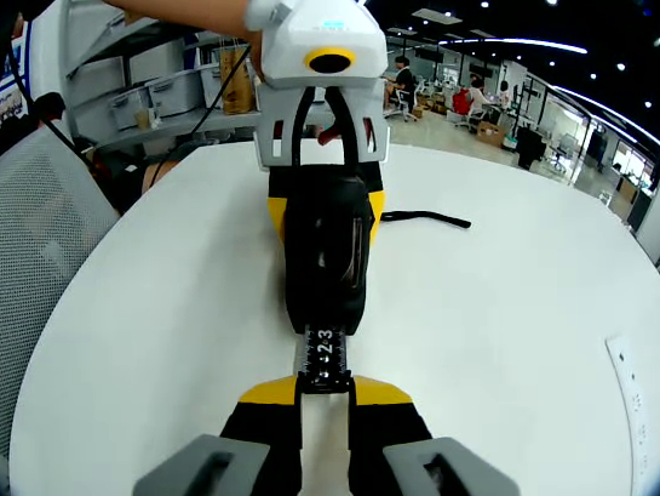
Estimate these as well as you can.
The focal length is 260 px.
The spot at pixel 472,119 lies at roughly 389.8 cm from the camera.
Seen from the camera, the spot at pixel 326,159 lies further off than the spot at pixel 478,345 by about 23.4 cm.
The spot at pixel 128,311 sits 15.6 cm from the camera.
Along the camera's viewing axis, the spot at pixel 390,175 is 34.6 cm out.
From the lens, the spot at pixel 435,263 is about 21.1 cm away.
